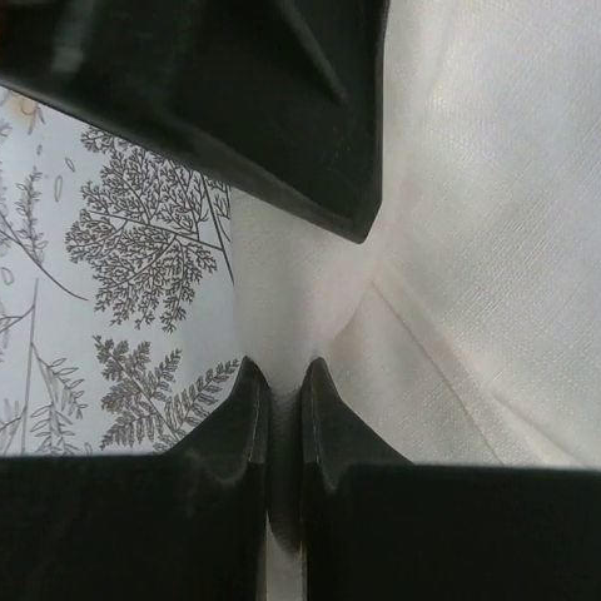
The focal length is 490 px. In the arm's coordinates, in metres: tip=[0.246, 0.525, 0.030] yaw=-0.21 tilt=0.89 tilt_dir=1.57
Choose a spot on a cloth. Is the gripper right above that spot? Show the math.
Cloth: at (508, 318)
Spot straight below the gripper: (296, 365)
Error right in the picture ≈ 0.064 m
Error up in the picture ≈ 0.016 m
Picture right, in the arm's axes = (cos(yaw), sin(yaw)) = (cos(-0.21), sin(-0.21)) = (0.978, -0.208)
Picture up, in the arm's axes = (-sin(yaw), cos(yaw)) = (0.208, 0.978)
Move = error right × picture right + error up × picture up = 0.064 × (0.978, -0.208) + 0.016 × (0.208, 0.978) = (0.066, 0.002) m
Target = tip + move = (0.246, 0.525) + (0.066, 0.002) = (0.312, 0.527) m
Length of the move = √(0.066² + 0.002²) = 0.066 m
Lined up (within 0.02 m)? 0.066 ≥ 0.02, so no
